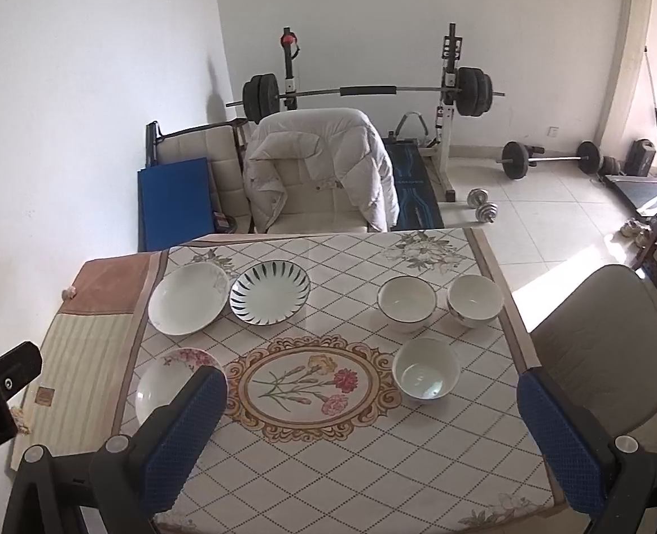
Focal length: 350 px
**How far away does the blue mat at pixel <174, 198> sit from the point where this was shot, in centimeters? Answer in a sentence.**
Relative to the camera, the blue mat at pixel <174, 198> sits at a depth of 127.4 cm.

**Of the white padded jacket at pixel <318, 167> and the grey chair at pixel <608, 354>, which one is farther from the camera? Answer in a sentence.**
Of the grey chair at pixel <608, 354> and the white padded jacket at pixel <318, 167>, the more distant from the viewpoint is the white padded jacket.

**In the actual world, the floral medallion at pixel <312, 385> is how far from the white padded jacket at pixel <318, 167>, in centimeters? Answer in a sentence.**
The estimated distance from the white padded jacket at pixel <318, 167> to the floral medallion at pixel <312, 385> is 91.4 cm.

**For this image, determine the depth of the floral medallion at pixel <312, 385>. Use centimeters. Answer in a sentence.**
In camera coordinates, the floral medallion at pixel <312, 385> has a depth of 60.0 cm.

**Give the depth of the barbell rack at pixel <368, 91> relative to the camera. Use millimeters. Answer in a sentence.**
In this image, the depth of the barbell rack at pixel <368, 91> is roughly 1851 mm.

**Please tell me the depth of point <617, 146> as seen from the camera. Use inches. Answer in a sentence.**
Looking through the camera, point <617, 146> is about 83.5 in away.

